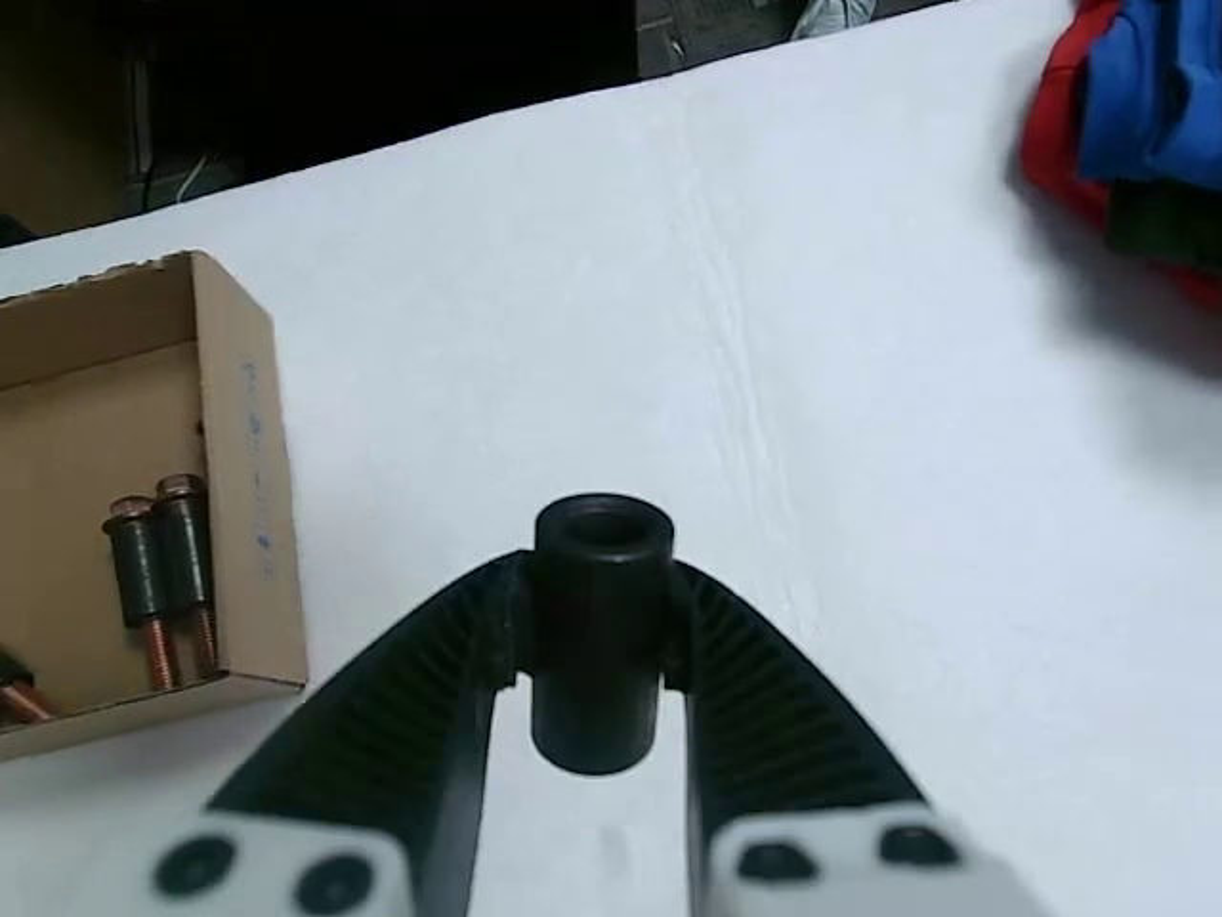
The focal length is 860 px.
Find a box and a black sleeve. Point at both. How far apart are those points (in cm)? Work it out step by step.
Box: pixel (247, 478), depth ≈ 29.6 cm
Black sleeve: pixel (598, 642), depth ≈ 12.3 cm
Offset in the image plane ≈ 12.8 cm
Depth offset = 29.6 − 12.3 = 17.3 cm
Total distance = √(offset in the image plane² + depth offset²) = √(12.8² + 17.3²) = 21.5 cm
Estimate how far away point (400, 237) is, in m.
0.366
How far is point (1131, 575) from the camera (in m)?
0.285
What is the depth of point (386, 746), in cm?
9.1
